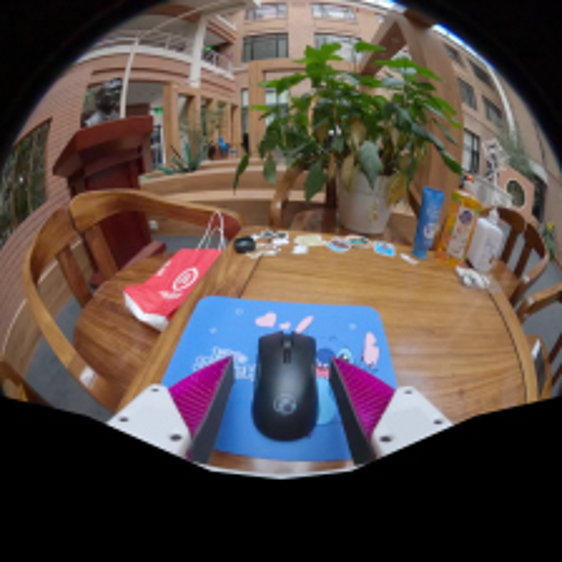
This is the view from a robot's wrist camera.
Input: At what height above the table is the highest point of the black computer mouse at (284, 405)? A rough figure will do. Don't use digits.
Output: Four centimetres
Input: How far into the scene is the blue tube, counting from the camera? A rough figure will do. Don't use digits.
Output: Thirty-five centimetres
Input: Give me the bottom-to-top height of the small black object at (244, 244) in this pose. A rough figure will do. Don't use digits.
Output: Two centimetres
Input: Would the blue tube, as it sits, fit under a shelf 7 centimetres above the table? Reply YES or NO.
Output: NO
